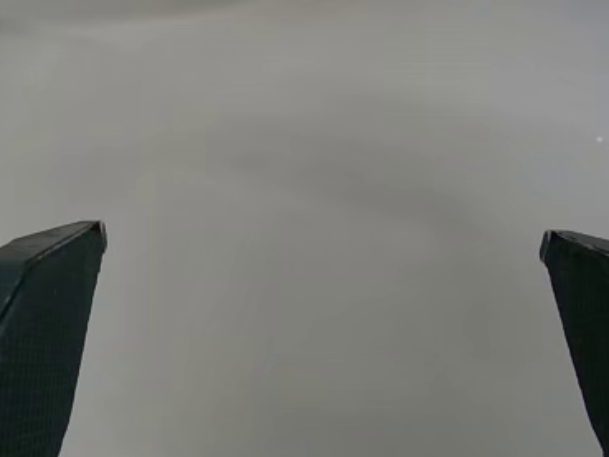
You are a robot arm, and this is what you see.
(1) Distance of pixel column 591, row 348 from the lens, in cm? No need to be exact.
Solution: 9 centimeters
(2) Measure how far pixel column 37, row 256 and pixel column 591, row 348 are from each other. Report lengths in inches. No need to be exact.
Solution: 3 inches
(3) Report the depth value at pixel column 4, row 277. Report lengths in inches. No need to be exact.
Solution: 3 inches
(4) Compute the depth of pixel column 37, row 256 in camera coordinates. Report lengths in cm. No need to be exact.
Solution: 8 centimeters
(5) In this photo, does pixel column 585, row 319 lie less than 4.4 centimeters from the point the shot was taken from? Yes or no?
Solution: no
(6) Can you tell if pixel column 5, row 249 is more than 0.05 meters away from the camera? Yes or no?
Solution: yes
